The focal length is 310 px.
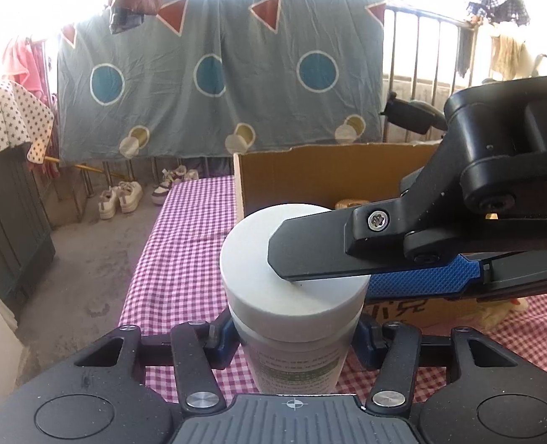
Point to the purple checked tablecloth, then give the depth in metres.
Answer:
[178, 260], 0.364 metres

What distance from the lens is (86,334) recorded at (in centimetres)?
78.7

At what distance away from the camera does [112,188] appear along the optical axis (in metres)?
1.449

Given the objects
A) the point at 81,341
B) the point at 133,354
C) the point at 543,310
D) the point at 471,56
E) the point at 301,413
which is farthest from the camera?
the point at 471,56

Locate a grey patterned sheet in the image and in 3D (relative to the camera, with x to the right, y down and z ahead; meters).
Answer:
(220,80), at (-0.255, -0.658, 1.351)

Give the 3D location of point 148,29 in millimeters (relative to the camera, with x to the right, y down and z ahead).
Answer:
(-591, -887, 1176)

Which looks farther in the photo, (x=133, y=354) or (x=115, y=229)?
(x=115, y=229)

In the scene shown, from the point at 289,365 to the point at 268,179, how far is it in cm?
29.5

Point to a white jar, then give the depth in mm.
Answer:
(295, 294), 88 mm

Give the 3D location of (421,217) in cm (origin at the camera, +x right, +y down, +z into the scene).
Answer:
(2.9, -0.1, 5.8)

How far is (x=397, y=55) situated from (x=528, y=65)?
2.882 feet

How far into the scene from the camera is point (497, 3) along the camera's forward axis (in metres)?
0.883

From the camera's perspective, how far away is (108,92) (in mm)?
1288

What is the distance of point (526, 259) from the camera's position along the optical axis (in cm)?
8.7

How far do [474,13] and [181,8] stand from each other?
1408mm

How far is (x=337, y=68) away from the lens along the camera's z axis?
137.5 centimetres

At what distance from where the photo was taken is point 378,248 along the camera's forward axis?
71 millimetres

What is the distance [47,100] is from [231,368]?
1719mm

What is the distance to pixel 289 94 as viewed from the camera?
1.425 meters

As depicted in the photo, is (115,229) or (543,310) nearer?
(543,310)
